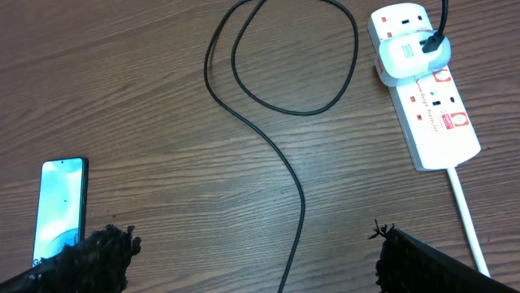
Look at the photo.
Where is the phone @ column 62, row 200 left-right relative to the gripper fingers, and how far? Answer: left by 285 mm
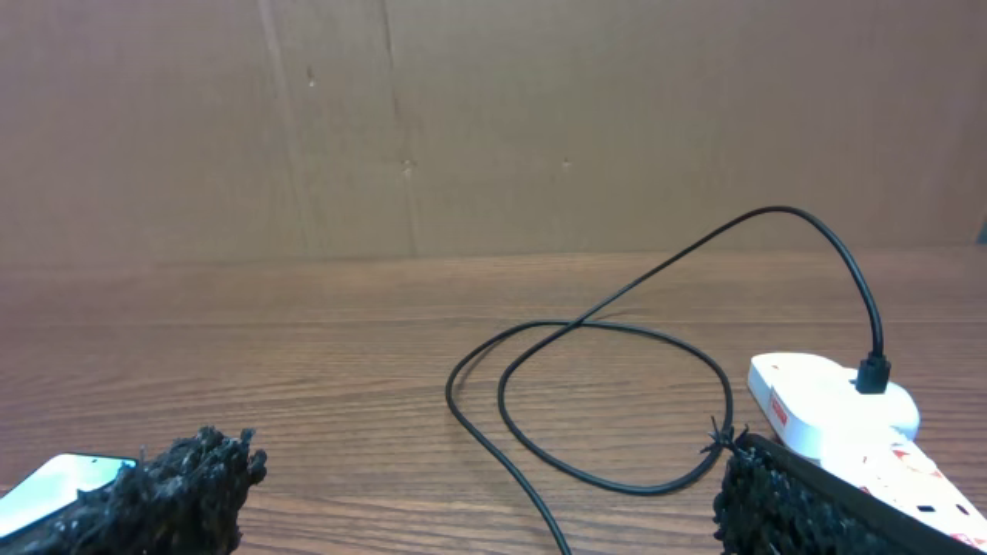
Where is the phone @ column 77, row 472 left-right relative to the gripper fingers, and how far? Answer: left by 282 mm
